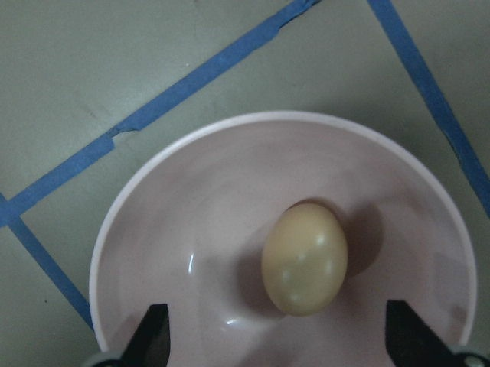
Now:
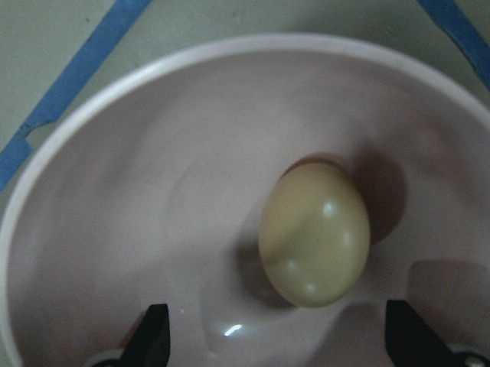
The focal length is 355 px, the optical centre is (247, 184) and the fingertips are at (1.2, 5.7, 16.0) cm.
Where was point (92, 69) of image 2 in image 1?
[179, 100]
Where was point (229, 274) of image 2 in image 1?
[232, 279]
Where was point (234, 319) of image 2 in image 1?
[229, 315]
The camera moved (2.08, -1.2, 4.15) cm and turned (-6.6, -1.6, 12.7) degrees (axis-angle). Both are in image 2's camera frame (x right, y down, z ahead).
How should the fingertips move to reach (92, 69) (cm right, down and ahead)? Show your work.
Match in image 1: (179, 100)
Lens distortion: small
Corrected for the turn = (179, 100) rotated by (6.6, 1.6, -12.7) degrees = (165, 73)
Disparity in x = 165 − 92 = 73 px
Pixels from centre = 165 − 247 = -82 px
Depth = (focal length × move right − pixels from centre × move ahead) ÷ disparity = (355 × 2.08 − (-82) × 4.15) ÷ 73 = (738.4 − (-340.3)) ÷ 73 = 1078.7 ÷ 73 = 14.8 cm
Right of the camera = (x − centre x) × depth ÷ focal length = (92 − 247) × 14.8 ÷ 355 = -6.5 cm
Down from the camera = (y − centre y) × depth ÷ focal length = (69 − 184) × 14.8 ÷ 355 = -4.8 cm
From the fingertips = (right, down, depth) − fingertips = (-6.5, -4.8, 14.8) − (1.2, 5.7, 16.0) = (-7.7, -10.5, -1.2) cm
Is that point where the fingertips would close? no
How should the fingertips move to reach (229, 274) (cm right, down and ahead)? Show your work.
Match in image 1: (232, 279)
Lens distortion: small
Corrected for the turn = (232, 279) rotated by (6.6, 1.6, -12.7) degrees = (258, 236)
Disparity in y = 236 − 274 = -38 px
Pixels from centre = 236 − 184 = 52 px
Depth = (focal length × move down − pixels from centre × move ahead) ÷ disparity = (355 × (-1.2) − 52 × 4.15) ÷ (-38) = (-426 − 215.8) ÷ (-38) = -641.8 ÷ (-38) = 16.9 cm
Right of the camera = (x − centre x) × depth ÷ focal length = (229 − 247) × 16.9 ÷ 355 = -0.9 cm
Down from the camera = (y − centre y) × depth ÷ focal length = (274 − 184) × 16.9 ÷ 355 = 4.3 cm
From the fingertips = (right, down, depth) − fingertips = (-0.9, 4.3, 16.9) − (1.2, 5.7, 16.0) = (-2.1, -1.4, 0.9) cm
Is that point where the fingertips would close? maybe
